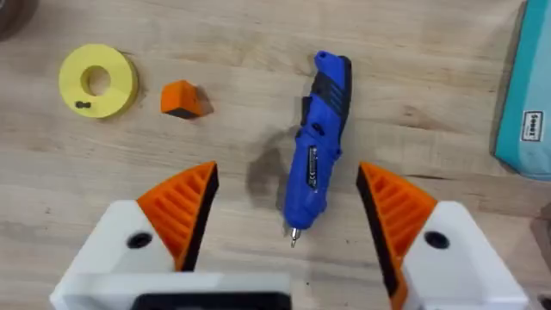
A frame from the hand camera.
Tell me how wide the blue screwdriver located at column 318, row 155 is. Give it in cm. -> 5.3
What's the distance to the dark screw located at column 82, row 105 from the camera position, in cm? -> 36.8
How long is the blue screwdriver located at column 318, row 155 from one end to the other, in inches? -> 8.0
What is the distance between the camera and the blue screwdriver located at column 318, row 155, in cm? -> 35.1
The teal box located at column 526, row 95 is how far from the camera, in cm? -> 35.7
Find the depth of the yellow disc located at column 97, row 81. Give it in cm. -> 39.2
